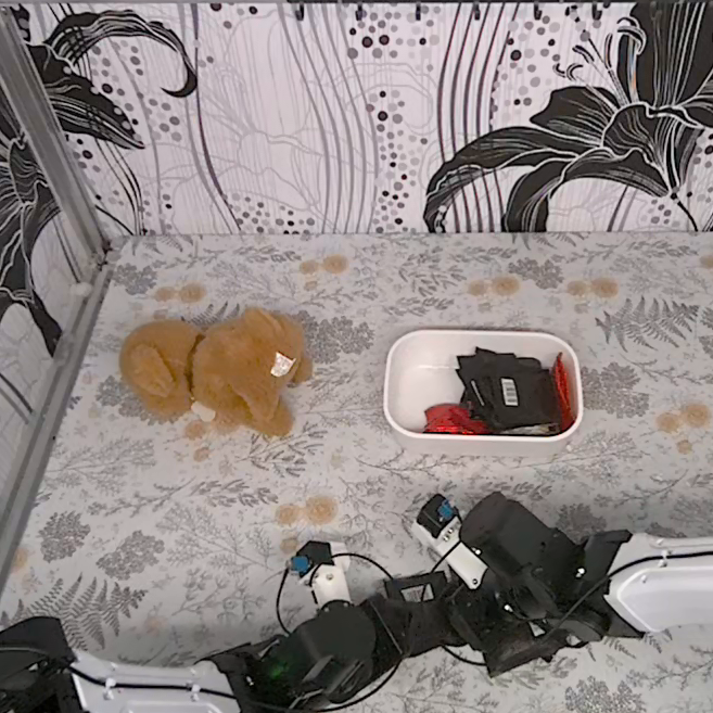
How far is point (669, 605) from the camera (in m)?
0.60
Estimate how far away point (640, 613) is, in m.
0.62
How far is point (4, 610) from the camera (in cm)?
88.2
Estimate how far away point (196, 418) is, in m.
1.03
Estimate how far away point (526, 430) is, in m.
0.99
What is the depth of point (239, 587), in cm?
89.7
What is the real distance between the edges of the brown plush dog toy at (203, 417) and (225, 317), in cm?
13.3
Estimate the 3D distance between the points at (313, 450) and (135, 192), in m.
0.51
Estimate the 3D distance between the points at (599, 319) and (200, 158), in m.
0.62
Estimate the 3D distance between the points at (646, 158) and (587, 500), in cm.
51.7
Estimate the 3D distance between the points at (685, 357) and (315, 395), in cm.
51.1
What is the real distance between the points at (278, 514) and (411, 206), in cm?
51.7
